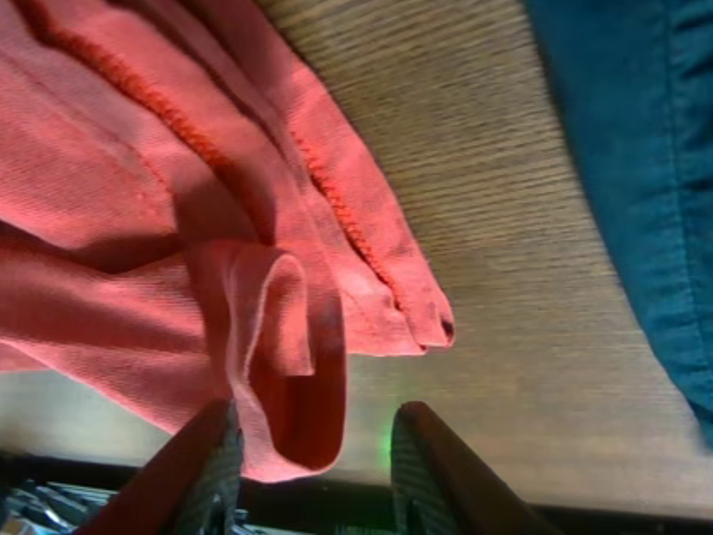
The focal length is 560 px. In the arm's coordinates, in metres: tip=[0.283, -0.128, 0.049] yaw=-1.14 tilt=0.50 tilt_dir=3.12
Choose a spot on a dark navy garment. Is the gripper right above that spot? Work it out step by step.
Dark navy garment: at (698, 12)
Going straight down, the gripper lands at: (370, 198)
Offset right in the image ≈ 0.044 m
Offset up in the image ≈ 0.053 m
Image right, in the arm's axes = (cos(yaw), sin(yaw)) = (cos(-1.14), sin(-1.14)) = (0.418, -0.909)
Image up, in the arm's axes = (-sin(yaw), cos(yaw)) = (0.909, 0.418)
Move = offset right × image right + offset up × image up = 0.044 × (0.418, -0.909) + 0.053 × (0.909, 0.418) = (0.067, -0.018) m
Goal = tip + move = (0.283, -0.128) + (0.067, -0.018) = (0.350, -0.146) m
Distance to move = √(0.067² + (-0.018)²) = 0.069 m
Lined up (within 0.02 m)? 0.069 ≥ 0.02, so no
